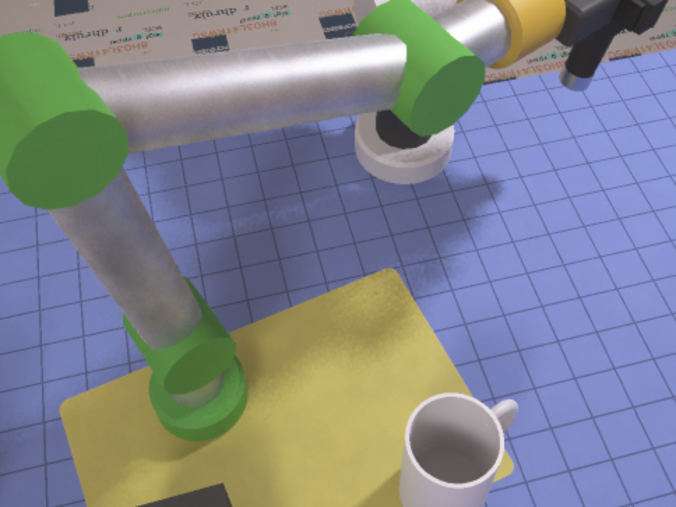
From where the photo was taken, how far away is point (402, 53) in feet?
1.67

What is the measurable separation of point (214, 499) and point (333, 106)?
317 millimetres

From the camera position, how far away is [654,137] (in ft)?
3.01

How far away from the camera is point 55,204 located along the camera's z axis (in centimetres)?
42.6

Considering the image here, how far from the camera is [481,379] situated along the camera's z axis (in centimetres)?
75.6

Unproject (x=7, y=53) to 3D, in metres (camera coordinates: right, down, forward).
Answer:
(-0.164, -0.100, 0.412)

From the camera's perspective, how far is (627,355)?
2.512ft

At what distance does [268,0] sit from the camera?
1.99 metres

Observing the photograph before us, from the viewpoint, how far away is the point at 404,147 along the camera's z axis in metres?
0.86

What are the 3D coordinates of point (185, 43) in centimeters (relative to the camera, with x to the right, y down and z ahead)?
(-35.5, -48.7, 191.0)

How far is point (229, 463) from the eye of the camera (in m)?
0.72

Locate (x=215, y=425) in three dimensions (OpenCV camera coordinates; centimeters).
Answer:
(-10.3, 14.5, 70.7)

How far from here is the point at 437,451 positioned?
28.09 inches
